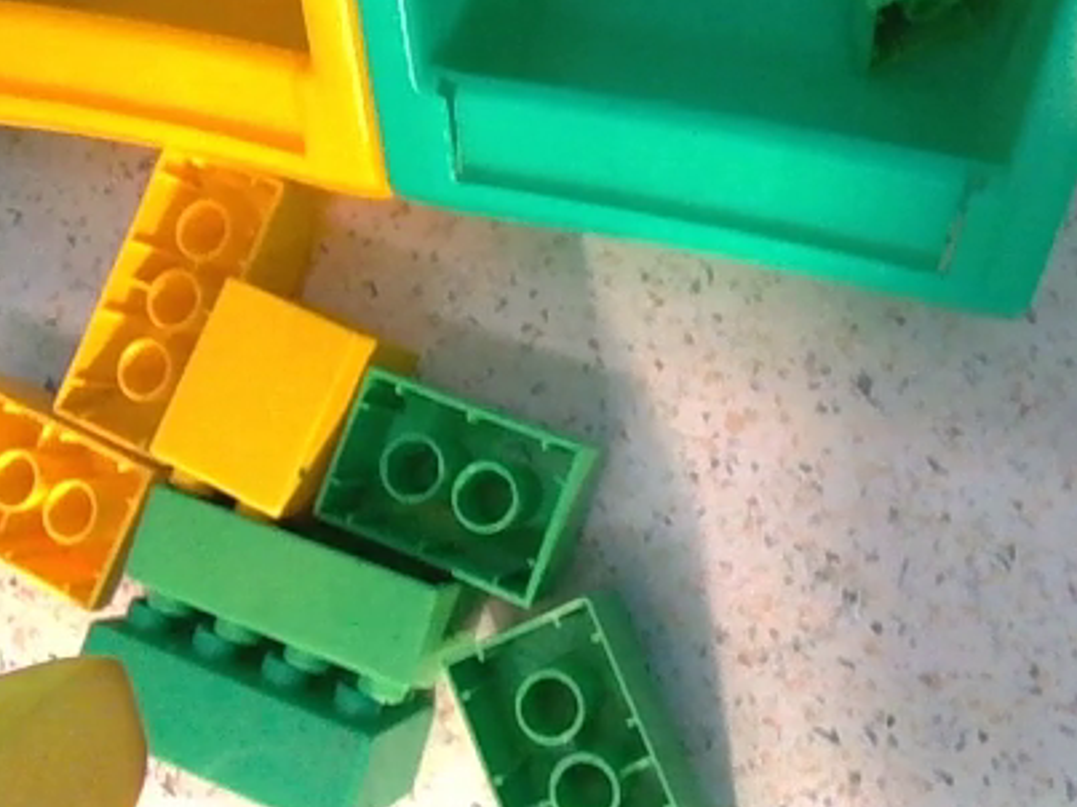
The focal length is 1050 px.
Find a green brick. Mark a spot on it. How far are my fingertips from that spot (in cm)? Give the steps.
Where the fingertips would meet: pixel (644, 712), depth ~ 9.3 cm
Green brick: pixel (450, 485), depth ~ 20.5 cm
Forward = object depth - fingertip depth = 20.5 - 9.3 = 11.2 cm
Right of the fingertips ~ -3.6 cm
Down from the fingertips ~ -0.3 cm
Distance = sqrt(forward**2 + right**2 + down**2) = sqrt(11.2**2 + (-3.6)**2 + (-0.3)**2) = 11.8 cm
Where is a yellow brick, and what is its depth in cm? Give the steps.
Location: (271, 378)
Opposite edges: (234, 498), (321, 315)
Span in pixels = sqrt((321 - 234)**2 + (498 - 315)**2) = 203 px
Physical span ~ 3.9 cm
Distance from the camera = focal length * physical span / span in pixels = 1050 * 3.9 / 203 = 20.2 cm
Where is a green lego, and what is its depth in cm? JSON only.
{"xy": [241, 712], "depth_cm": 19.4}
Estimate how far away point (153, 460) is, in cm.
21.7
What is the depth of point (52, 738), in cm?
8.1
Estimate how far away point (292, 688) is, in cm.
19.7
